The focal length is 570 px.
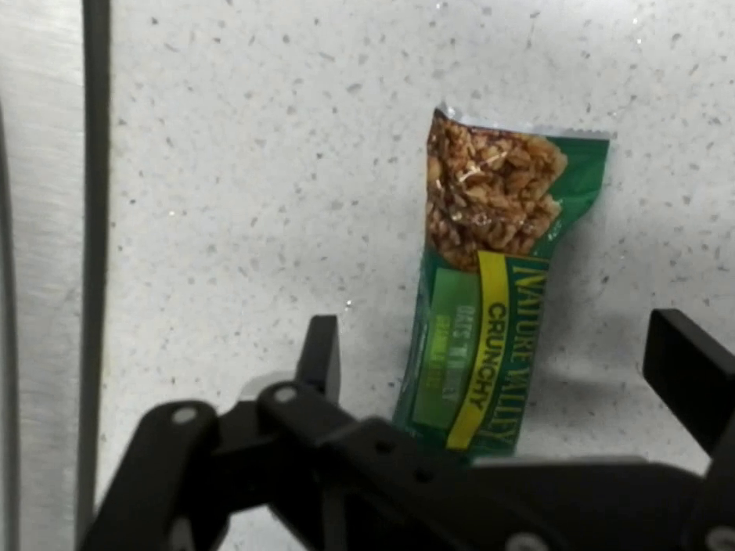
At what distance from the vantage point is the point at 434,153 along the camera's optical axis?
16.7 centimetres

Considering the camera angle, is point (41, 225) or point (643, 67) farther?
point (41, 225)

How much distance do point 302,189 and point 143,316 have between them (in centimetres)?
7.5

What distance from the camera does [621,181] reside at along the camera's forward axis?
178 mm

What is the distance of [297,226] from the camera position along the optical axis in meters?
0.191

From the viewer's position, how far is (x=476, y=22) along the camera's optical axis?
16.6 cm

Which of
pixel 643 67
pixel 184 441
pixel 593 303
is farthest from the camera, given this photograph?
pixel 593 303

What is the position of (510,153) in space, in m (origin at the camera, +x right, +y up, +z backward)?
(0.041, 0.035, -0.162)

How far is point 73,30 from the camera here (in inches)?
6.80

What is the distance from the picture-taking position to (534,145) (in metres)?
0.161

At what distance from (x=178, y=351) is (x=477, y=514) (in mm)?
158

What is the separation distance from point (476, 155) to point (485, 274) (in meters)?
0.035

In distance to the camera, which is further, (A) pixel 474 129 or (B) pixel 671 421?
(B) pixel 671 421

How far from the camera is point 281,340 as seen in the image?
0.205m

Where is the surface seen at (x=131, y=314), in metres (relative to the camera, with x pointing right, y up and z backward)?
(-0.084, -0.014, -0.206)

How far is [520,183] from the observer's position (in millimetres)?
167

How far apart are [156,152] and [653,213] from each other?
0.161m

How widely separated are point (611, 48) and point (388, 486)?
0.145 meters

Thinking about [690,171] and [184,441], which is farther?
[690,171]

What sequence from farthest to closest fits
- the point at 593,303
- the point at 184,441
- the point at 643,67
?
the point at 593,303 → the point at 643,67 → the point at 184,441

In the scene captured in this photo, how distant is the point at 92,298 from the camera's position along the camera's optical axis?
203 millimetres

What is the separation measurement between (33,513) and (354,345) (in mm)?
149

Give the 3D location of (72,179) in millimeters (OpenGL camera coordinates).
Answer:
(-96, 31, -189)
